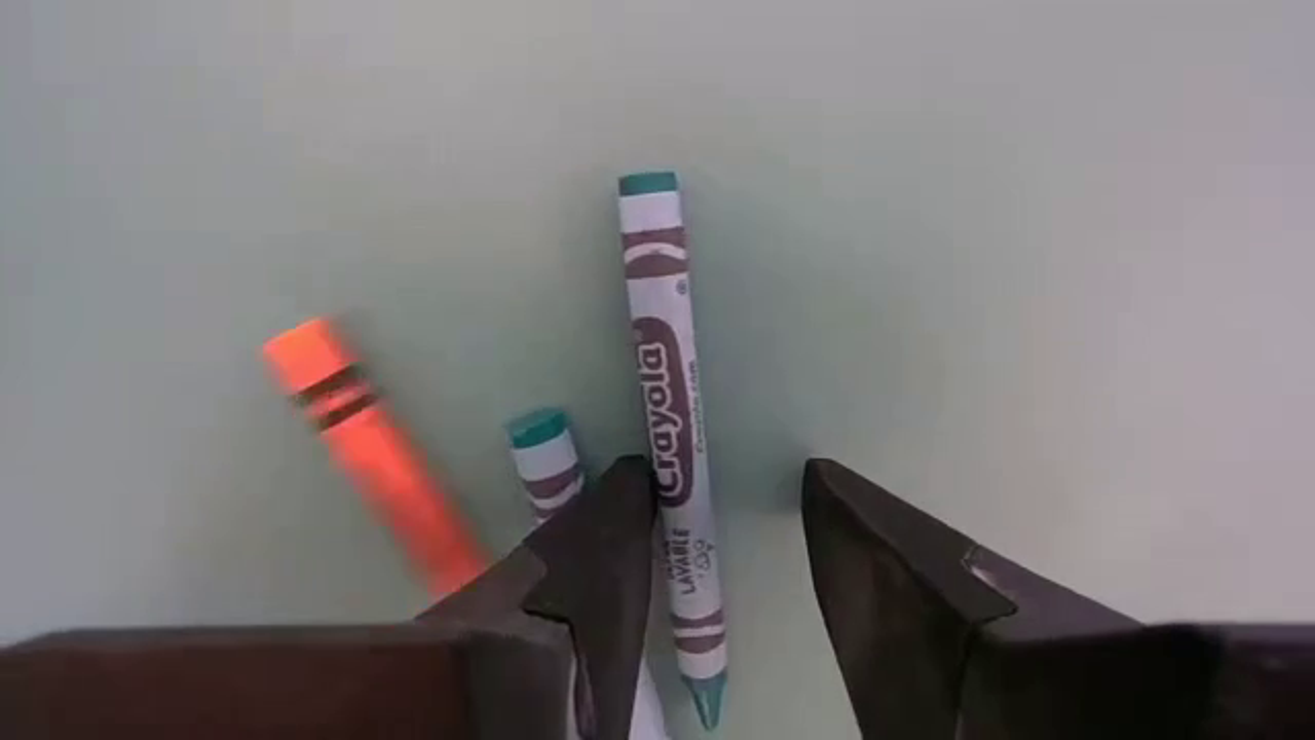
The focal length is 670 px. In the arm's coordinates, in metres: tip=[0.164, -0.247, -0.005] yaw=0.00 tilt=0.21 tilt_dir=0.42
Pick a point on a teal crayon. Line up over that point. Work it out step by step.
Teal crayon: at (677, 440)
Where the gripper would land: (723, 490)
Offset right in the picture ≈ -0.011 m
Offset up in the picture ≈ 0.014 m
Picture right, in the arm's axes = (cos(yaw), sin(yaw)) = (cos(0.00), sin(0.00)) = (1.000, 0.000)
Picture up, in the arm's axes = (-sin(yaw), cos(yaw)) = (0.000, 1.000)
Move = offset right · picture right + offset up · picture up = -0.011 · (1.000, 0.000) + 0.014 · (0.000, 1.000) = (-0.011, 0.014) m
Target = tip + move = (0.164, -0.247) + (-0.011, 0.014) = (0.153, -0.233) m
Distance to move = √((-0.011)² + 0.014²) = 0.018 m
Lined up to begin with (within 0.02 m)? 0.018 < 0.02, so yes
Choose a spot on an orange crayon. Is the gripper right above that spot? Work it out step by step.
Orange crayon: at (372, 451)
Where the gripper would land: (723, 490)
Offset right in the picture ≈ -0.055 m
Offset up in the picture ≈ 0.009 m
Picture right, in the arm's axes = (cos(yaw), sin(yaw)) = (cos(0.00), sin(0.00)) = (1.000, 0.000)
Picture up, in the arm's axes = (-sin(yaw), cos(yaw)) = (0.000, 1.000)
Move = offset right · picture right + offset up · picture up = -0.055 · (1.000, 0.000) + 0.009 · (0.000, 1.000) = (-0.055, 0.009) m
Target = tip + move = (0.164, -0.247) + (-0.055, 0.009) = (0.109, -0.238) m
Distance to move = √((-0.055)² + 0.009²) = 0.056 m
Lined up (within 0.02 m)? 0.056 ≥ 0.02, so no
